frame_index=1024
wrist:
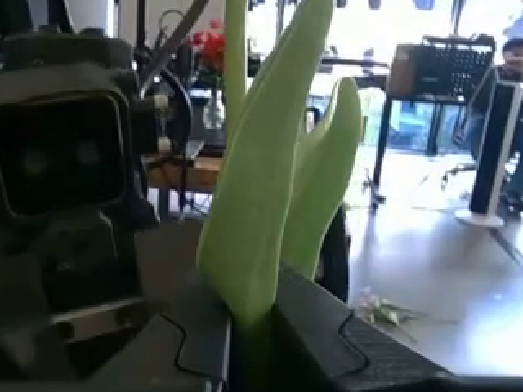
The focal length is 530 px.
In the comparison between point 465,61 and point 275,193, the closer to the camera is point 275,193.
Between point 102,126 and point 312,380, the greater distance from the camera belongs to point 102,126.
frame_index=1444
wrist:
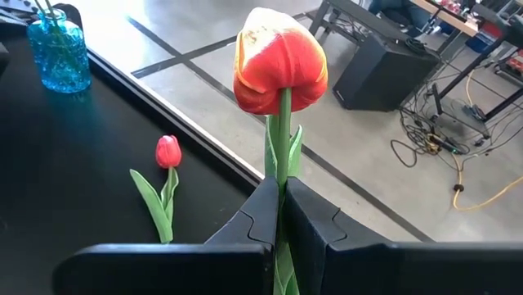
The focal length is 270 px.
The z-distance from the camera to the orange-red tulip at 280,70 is 9.3cm.
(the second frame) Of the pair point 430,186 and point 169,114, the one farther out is point 430,186.
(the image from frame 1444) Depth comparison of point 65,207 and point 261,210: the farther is point 65,207.
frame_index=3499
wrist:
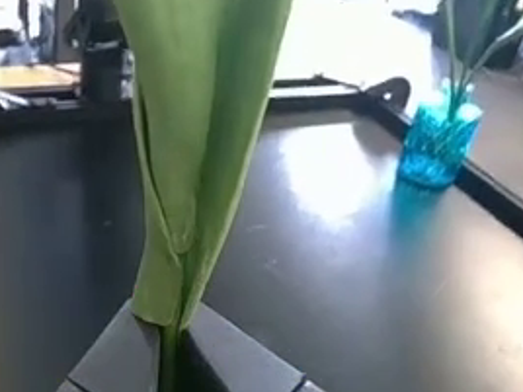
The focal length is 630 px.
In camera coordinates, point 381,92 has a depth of 91.6cm.
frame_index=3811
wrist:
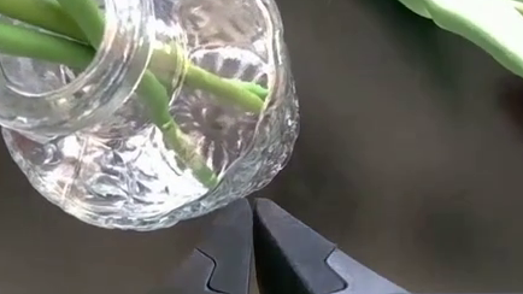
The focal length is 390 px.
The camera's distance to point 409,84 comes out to 14.8cm.
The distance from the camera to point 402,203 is 14.6cm.
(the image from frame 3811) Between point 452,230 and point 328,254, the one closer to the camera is point 328,254.
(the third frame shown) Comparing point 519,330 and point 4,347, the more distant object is point 519,330.
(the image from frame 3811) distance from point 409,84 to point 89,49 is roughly 11.6cm
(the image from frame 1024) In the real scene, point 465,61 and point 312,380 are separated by 380.9cm, point to point.
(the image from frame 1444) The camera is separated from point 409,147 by 215.2cm.
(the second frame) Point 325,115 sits 204.8cm from the camera.
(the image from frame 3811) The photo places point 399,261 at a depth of 14.5cm.
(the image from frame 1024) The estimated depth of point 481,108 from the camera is 357.7cm.
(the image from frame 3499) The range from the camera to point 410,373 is 50.1cm.
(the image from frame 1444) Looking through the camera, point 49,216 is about 28.9cm away.
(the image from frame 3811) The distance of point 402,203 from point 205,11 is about 10.0cm.
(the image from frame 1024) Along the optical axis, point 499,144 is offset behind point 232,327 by 349.2cm.
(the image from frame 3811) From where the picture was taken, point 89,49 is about 7.0cm away.
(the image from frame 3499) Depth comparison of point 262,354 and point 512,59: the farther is point 512,59.
